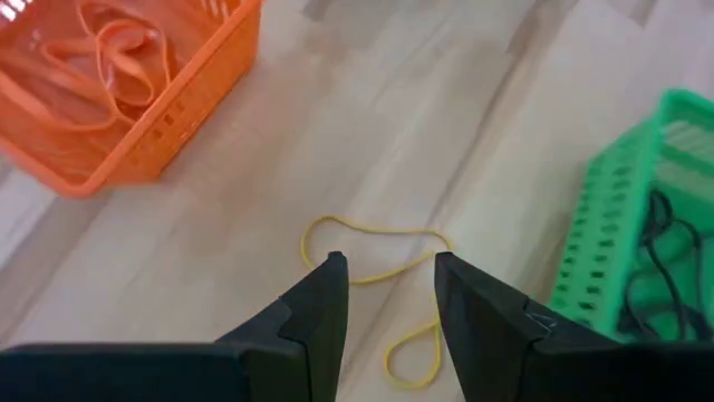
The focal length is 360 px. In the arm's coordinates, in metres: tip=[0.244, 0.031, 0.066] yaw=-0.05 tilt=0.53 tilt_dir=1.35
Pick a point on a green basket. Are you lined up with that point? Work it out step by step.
Green basket: at (675, 165)
Going straight down, the gripper lands at: (365, 267)
Gap right in the picture ~ 0.155 m
Gap up in the picture ~ 0.051 m
Picture right, in the arm's axes = (cos(yaw), sin(yaw)) = (cos(-0.05), sin(-0.05)) = (0.999, -0.050)
Picture up, in the arm's axes = (-sin(yaw), cos(yaw)) = (0.050, 0.999)
Move = gap right * picture right + gap up * picture up = 0.155 * (0.999, -0.050) + 0.051 * (0.050, 0.999) = (0.157, 0.043) m
Goal = tip + move = (0.244, 0.031) + (0.157, 0.043) = (0.401, 0.074) m
Length of the move = sqrt(0.157**2 + 0.043**2) = 0.163 m
Lined up (within 0.02 m)? 0.163 >= 0.02, so no
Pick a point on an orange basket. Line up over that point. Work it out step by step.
Orange basket: at (80, 162)
Going straight down, the gripper lands at: (365, 267)
Gap right in the picture ~ -0.119 m
Gap up in the picture ~ 0.042 m
Picture right, in the arm's axes = (cos(yaw), sin(yaw)) = (cos(-0.05), sin(-0.05)) = (0.999, -0.050)
Picture up, in the arm's axes = (-sin(yaw), cos(yaw)) = (0.050, 0.999)
Move = gap right * picture right + gap up * picture up = -0.119 * (0.999, -0.050) + 0.042 * (0.050, 0.999) = (-0.117, 0.048) m
Goal = tip + move = (0.244, 0.031) + (-0.117, 0.048) = (0.127, 0.079) m
Length of the move = sqrt((-0.117)**2 + 0.048**2) = 0.126 m
Lined up already (within 0.02 m)? 0.126 >= 0.02, so no
